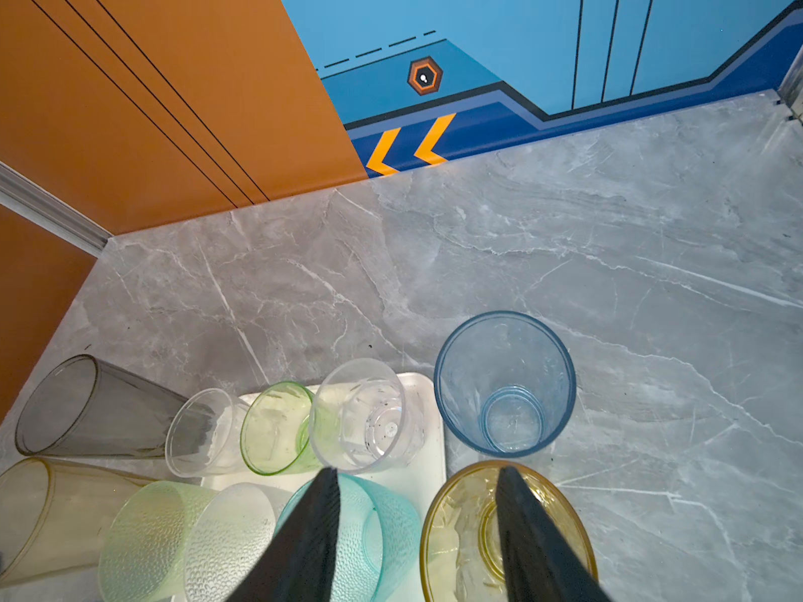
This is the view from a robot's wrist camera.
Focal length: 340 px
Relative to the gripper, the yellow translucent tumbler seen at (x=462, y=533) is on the right.
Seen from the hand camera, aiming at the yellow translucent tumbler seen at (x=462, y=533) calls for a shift down.
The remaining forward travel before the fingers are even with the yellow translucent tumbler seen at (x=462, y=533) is 44 mm.
